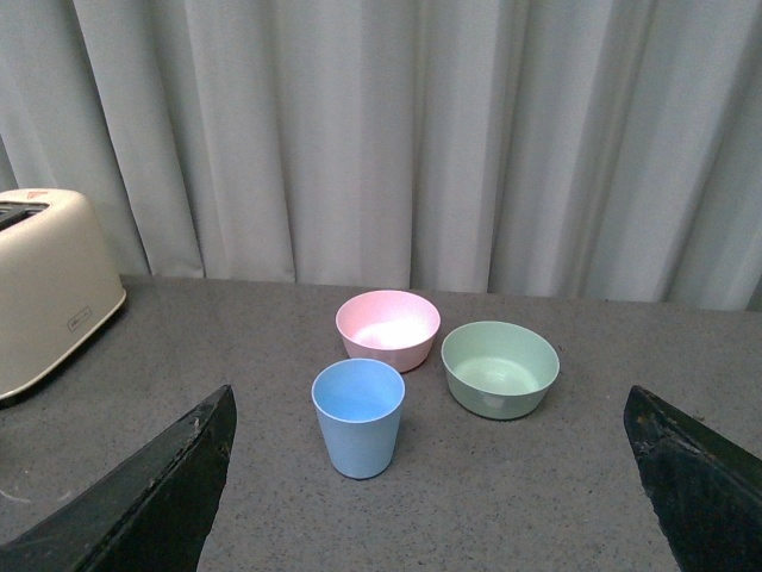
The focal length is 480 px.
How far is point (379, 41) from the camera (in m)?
0.522
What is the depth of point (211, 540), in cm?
36.4
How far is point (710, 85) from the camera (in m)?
0.529
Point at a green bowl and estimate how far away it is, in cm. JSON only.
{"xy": [501, 366], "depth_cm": 53.4}
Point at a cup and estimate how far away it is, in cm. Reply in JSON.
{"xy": [358, 393], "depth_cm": 43.7}
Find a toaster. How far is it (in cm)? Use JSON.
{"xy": [62, 288], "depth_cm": 52.8}
